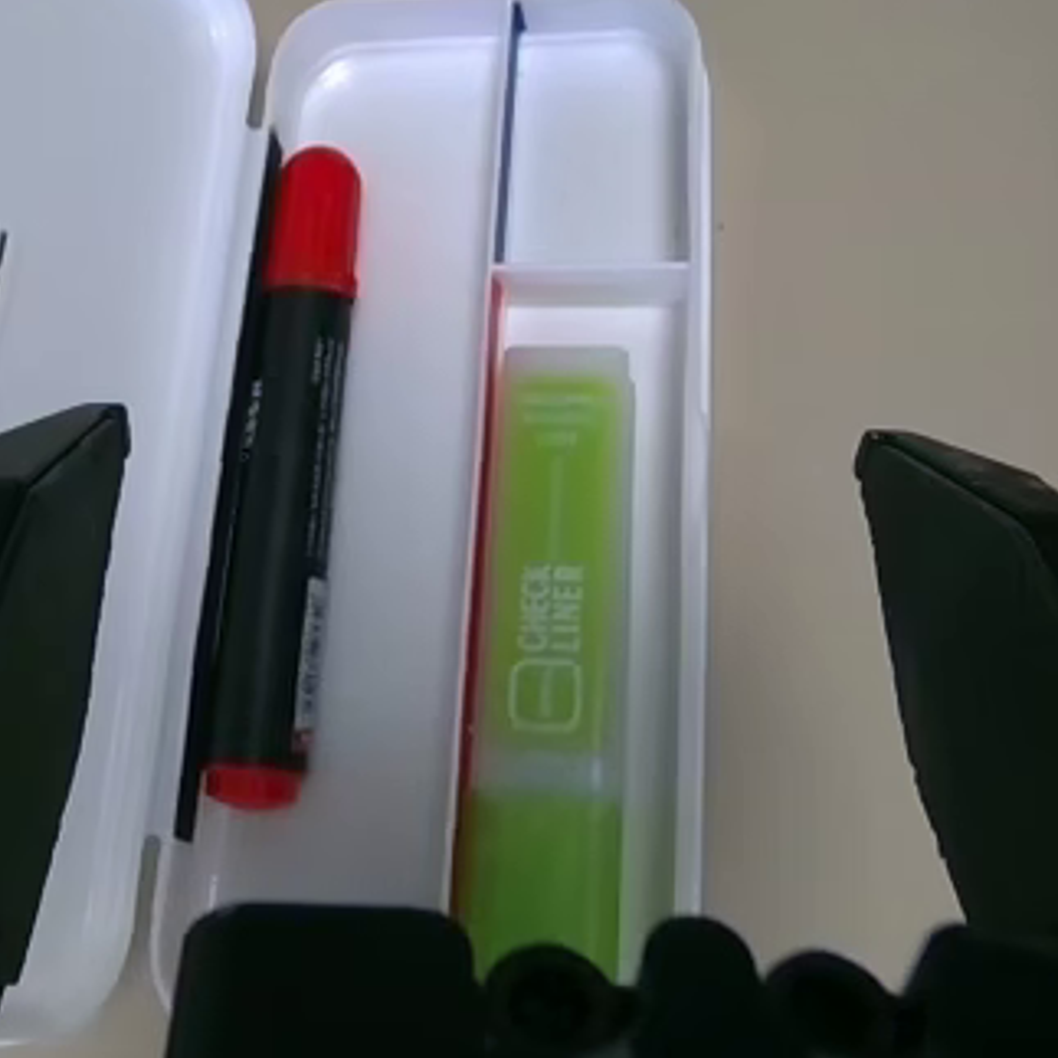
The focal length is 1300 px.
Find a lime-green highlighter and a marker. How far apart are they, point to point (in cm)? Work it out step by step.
Lime-green highlighter: pixel (542, 843), depth ≈ 20.4 cm
Marker: pixel (270, 640), depth ≈ 22.1 cm
Difference across the image ≈ 5.3 cm
Depth difference = 22.1 - 20.4 = 1.7 cm
Distance = √(difference across the image² + depth difference²) = √(5.3² + 1.7²) = 5.6 cm
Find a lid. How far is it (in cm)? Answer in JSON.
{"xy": [1, 145], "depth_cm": 22.2}
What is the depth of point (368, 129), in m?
0.267
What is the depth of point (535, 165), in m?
0.257
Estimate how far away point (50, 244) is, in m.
0.227
